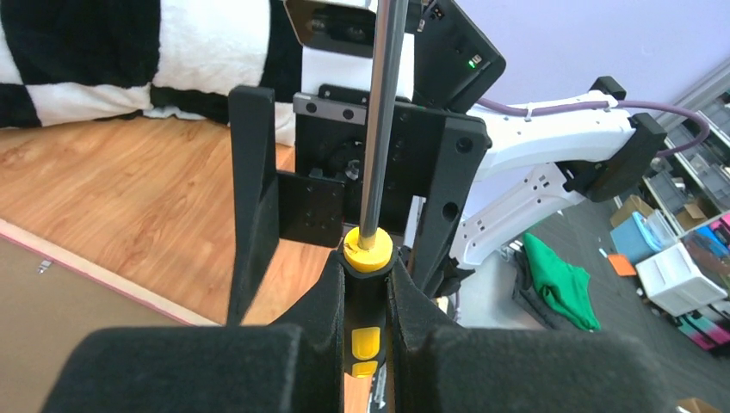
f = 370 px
Give me the depth of the point at (x=208, y=89).
=> 56.5 centimetres.
Give me the depth of the point at (x=645, y=237).
=> 362.4 centimetres.
Give me the depth of the point at (x=590, y=317).
=> 84.2 centimetres.
Give me the depth of the point at (x=684, y=186).
=> 381.3 centimetres.
